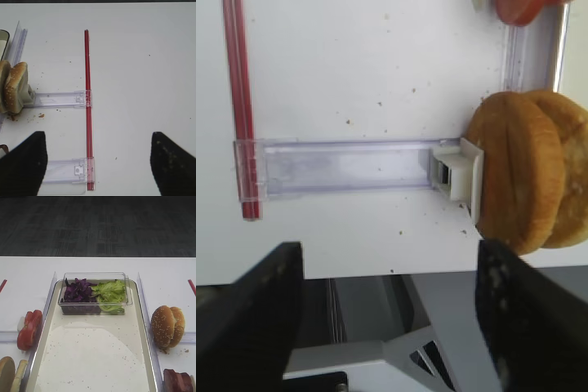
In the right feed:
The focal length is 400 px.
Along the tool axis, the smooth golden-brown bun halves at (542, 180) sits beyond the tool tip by 63 millimeters.
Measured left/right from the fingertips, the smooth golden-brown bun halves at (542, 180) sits 69 millimeters right.
